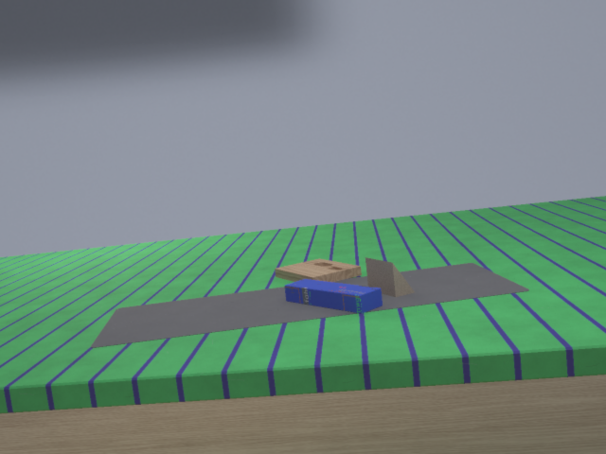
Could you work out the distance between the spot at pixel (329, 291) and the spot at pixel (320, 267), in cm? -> 21
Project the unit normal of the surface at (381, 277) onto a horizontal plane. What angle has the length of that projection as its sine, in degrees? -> 90
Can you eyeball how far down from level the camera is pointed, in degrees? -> 8
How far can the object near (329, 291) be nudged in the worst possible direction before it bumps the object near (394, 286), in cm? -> 4
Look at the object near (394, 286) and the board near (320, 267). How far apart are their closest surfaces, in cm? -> 9
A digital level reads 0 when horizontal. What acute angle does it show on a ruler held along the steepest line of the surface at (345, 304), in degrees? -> 90
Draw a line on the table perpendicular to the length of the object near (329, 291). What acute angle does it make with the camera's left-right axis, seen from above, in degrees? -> 42
